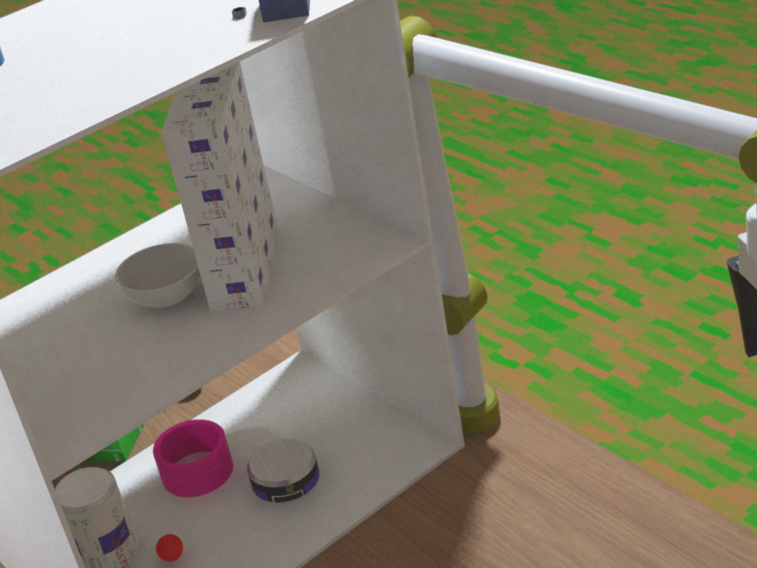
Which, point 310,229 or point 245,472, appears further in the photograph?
point 245,472

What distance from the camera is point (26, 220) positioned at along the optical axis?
4.096m

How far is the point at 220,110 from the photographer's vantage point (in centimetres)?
129.9

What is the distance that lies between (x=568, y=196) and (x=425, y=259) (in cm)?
230.8

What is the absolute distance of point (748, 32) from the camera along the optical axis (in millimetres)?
4418

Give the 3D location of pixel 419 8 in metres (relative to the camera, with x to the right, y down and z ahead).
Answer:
(0.156, -1.058, 5.032)

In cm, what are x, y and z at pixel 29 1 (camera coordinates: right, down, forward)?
(-153.7, -124.5, 577.6)

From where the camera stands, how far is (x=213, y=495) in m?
1.612

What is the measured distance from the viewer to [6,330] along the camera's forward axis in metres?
1.432

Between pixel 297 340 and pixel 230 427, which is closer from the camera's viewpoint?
pixel 230 427

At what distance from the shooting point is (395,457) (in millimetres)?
1617

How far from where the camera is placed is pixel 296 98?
4.998ft

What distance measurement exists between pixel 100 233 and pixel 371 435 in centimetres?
246.8

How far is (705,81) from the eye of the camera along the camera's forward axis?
13.690ft

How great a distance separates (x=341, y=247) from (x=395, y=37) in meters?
0.261

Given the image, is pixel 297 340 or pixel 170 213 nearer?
pixel 170 213

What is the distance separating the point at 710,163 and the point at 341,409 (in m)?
2.327
